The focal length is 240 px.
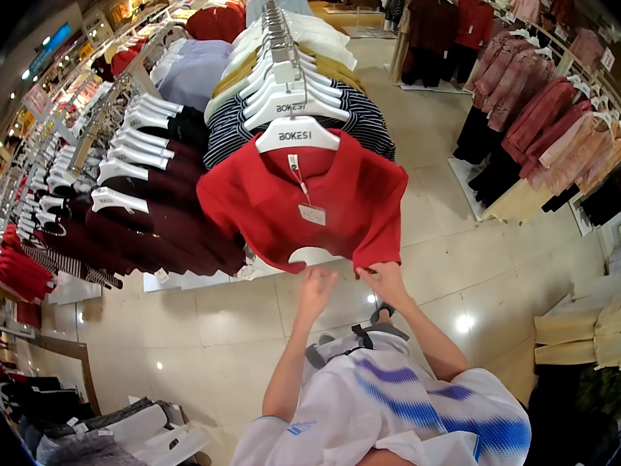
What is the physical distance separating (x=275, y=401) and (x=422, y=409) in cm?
30.8

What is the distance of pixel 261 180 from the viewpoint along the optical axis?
0.394 m

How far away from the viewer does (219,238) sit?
20.26 inches

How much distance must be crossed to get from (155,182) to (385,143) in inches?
19.38

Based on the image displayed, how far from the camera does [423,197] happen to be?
187.2cm

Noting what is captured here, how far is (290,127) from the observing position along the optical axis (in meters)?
0.333

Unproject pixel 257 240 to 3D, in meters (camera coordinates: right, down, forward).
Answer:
(-0.138, 0.019, 0.613)

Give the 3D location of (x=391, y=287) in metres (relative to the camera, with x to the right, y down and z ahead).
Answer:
(0.158, 0.108, 0.444)

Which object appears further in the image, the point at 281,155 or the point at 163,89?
the point at 163,89

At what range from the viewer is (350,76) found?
1.730ft

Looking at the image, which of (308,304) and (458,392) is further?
(308,304)

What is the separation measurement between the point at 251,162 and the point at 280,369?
0.398m

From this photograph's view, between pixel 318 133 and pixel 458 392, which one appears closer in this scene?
pixel 458 392

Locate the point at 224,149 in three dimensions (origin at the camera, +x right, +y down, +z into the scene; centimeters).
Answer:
(-17.3, -16.6, 43.6)

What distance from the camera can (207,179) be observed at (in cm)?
40.5

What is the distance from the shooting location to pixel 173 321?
144.0 centimetres

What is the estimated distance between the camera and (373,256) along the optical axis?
1.602 ft

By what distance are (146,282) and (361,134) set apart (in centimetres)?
186.0

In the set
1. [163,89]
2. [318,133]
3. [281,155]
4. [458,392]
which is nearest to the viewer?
[458,392]

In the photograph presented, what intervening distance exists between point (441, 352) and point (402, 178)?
353 millimetres

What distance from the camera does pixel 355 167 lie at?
1.240 ft

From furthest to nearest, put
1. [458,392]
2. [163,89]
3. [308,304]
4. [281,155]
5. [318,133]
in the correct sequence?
[163,89] > [308,304] > [281,155] > [318,133] > [458,392]

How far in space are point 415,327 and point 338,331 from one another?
1.031 metres
